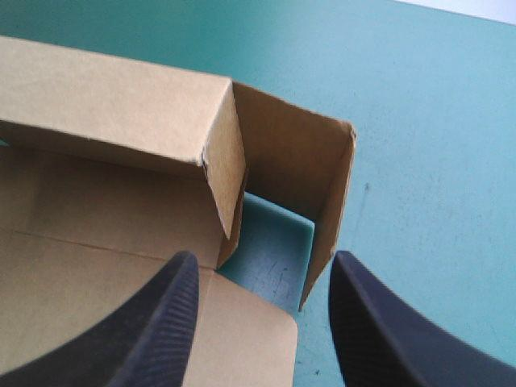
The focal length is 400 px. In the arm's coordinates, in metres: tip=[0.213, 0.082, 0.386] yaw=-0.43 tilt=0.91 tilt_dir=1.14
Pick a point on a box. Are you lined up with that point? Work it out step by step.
Box: at (108, 222)
Where the gripper would land if it went straight down: (251, 375)
Offset right in the image ≈ -0.167 m
Offset up in the image ≈ 0.152 m
Image right, in the arm's axes = (cos(yaw), sin(yaw)) = (cos(-0.43), sin(-0.43)) = (0.909, -0.417)
Image up, in the arm's axes = (-sin(yaw), cos(yaw)) = (0.417, 0.909)
Move = offset right * image right + offset up * image up = -0.167 * (0.909, -0.417) + 0.152 * (0.417, 0.909) = (-0.088, 0.208) m
Goal = tip + move = (0.213, 0.082) + (-0.088, 0.208) = (0.125, 0.290) m
Distance to move = sqrt((-0.088)^2 + 0.208^2) = 0.226 m
Lined up (within 0.02 m)? 0.226 >= 0.02, so no
